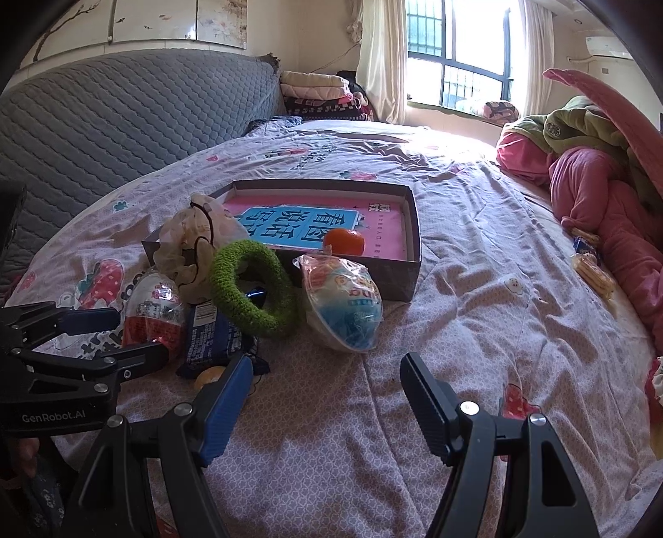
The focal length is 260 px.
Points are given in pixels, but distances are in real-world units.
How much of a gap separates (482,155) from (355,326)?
0.938 meters

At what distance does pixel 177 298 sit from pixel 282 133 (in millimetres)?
1009

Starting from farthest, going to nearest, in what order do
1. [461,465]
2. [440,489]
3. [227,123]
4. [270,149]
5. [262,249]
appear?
[227,123] > [270,149] > [262,249] > [440,489] > [461,465]

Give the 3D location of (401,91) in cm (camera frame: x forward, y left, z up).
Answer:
(207.4, -70.4, 182.1)

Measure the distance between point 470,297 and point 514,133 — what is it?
0.918 metres

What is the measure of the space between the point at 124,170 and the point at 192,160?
0.820 ft

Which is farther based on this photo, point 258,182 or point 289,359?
point 258,182

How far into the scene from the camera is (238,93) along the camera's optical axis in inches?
44.06

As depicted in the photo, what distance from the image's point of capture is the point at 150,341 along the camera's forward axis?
0.125 metres

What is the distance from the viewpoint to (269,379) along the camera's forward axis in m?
0.150

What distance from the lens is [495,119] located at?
2027 millimetres

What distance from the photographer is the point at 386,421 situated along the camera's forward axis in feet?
0.410

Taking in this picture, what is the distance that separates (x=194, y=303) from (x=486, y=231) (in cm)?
37.1

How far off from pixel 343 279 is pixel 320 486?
0.119m

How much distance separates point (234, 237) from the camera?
187mm

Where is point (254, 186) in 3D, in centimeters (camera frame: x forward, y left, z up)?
(41.8, 13.4, 14.6)

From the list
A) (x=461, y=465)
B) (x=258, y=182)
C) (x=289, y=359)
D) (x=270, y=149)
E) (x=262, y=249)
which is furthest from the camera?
(x=270, y=149)

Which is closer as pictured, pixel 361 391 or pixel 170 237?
pixel 361 391

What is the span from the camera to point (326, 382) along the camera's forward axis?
5.86 inches

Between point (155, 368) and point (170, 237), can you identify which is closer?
point (155, 368)

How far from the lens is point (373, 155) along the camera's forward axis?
2.119ft

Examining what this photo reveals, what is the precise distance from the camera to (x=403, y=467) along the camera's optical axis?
10.1cm

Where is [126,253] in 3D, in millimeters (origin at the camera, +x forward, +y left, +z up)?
(278, 289, 29)
